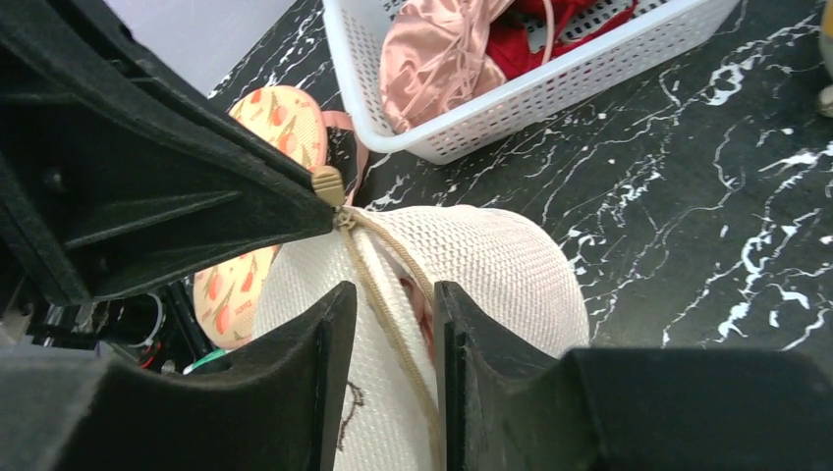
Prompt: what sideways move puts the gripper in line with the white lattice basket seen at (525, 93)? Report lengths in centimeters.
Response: 9.8 centimeters to the right.

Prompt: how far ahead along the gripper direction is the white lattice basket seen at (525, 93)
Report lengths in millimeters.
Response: Approx. 221 millimeters.

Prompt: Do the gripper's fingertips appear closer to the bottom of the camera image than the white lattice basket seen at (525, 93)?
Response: Yes.

